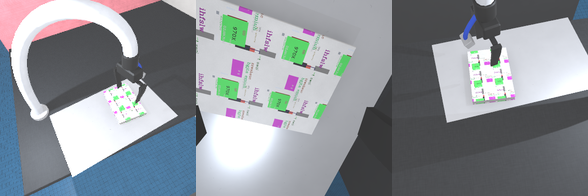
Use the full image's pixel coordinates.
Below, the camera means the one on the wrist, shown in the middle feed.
dist pixel x=311, y=128 to the book @ x=252, y=64: 129 millimeters
pixel x=341, y=126 depth beyond pixel x=211, y=44: 101 millimeters
nearer of pixel x=311, y=128 and the book @ x=252, y=64: the book @ x=252, y=64
pixel x=196, y=165 distance from viewpoint: 246 millimeters
distance camera to pixel x=263, y=53: 149 millimeters
